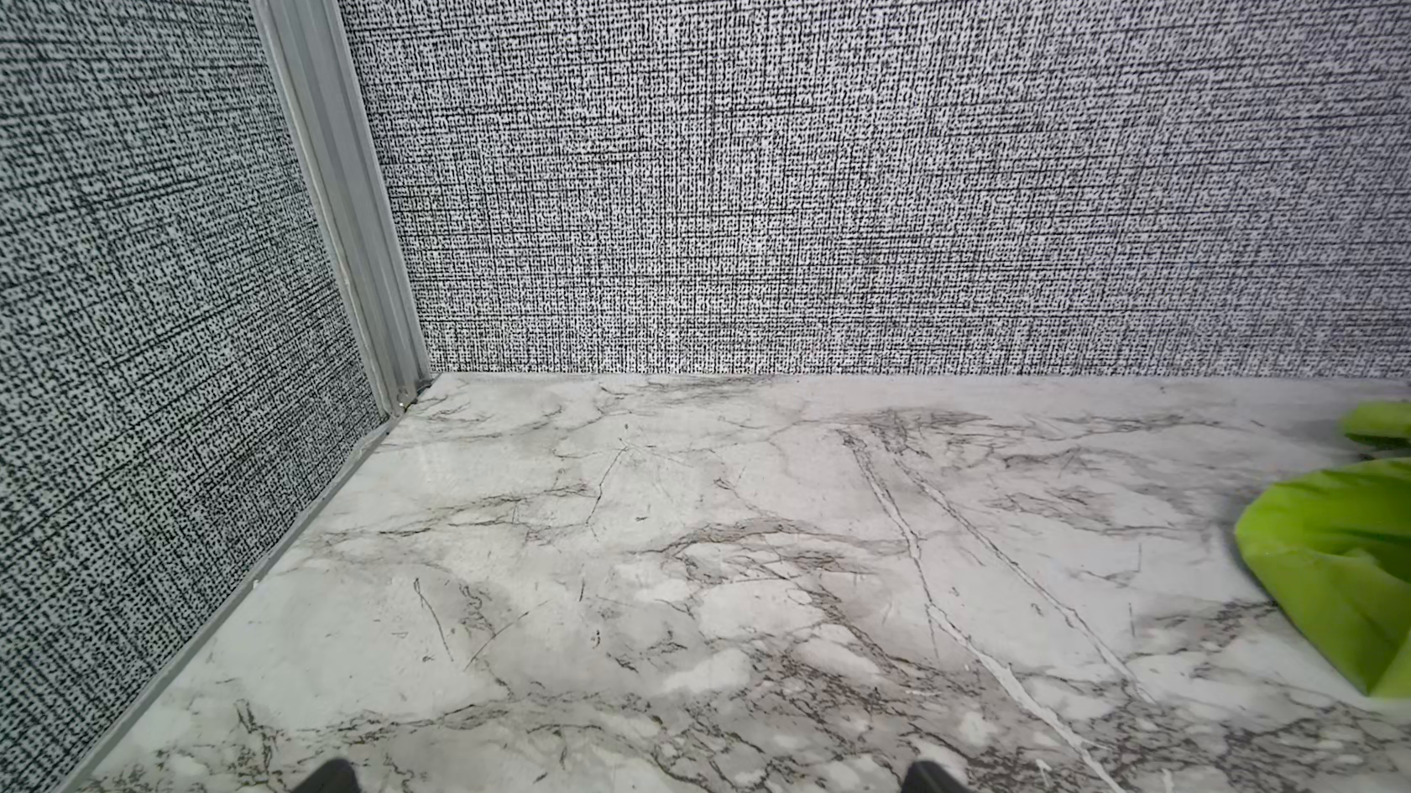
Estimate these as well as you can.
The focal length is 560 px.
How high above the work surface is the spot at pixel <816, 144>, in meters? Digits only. 0.147
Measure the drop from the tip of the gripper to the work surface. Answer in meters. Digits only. 0.112
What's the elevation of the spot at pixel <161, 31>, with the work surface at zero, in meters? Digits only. 0.233
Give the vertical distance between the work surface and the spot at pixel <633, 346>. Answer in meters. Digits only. 0.000
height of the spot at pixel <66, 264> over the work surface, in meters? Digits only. 0.143
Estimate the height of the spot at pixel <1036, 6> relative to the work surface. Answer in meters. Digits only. 0.218
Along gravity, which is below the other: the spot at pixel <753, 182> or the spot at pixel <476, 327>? spot at pixel <476, 327>
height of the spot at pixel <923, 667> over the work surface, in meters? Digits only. 0.000
